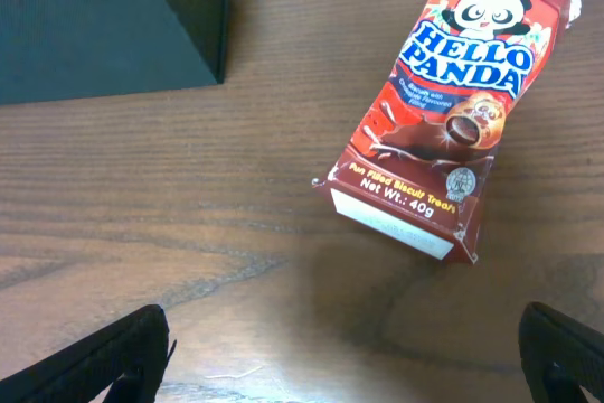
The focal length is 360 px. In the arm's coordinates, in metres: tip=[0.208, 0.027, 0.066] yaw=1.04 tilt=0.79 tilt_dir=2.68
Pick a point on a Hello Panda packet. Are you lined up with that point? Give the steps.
Hello Panda packet: at (403, 183)
Spot straight below the gripper: (351, 334)
Offset right in the image ~ 0.022 m
Offset up in the image ~ 0.055 m
Image right, in the arm's axes = (cos(yaw), sin(yaw)) = (cos(1.04), sin(1.04)) = (0.506, 0.862)
Image up, in the arm's axes = (-sin(yaw), cos(yaw)) = (-0.862, 0.506)
Move = offset right * image right + offset up * image up = 0.022 * (0.506, 0.862) + 0.055 * (-0.862, 0.506) = (-0.036, 0.047) m
Goal = tip + move = (0.208, 0.027) + (-0.036, 0.047) = (0.172, 0.074) m
Length of the move = sqrt((-0.036)**2 + 0.047**2) = 0.059 m
Lined up (within 0.02 m)? 0.059 >= 0.02, so no
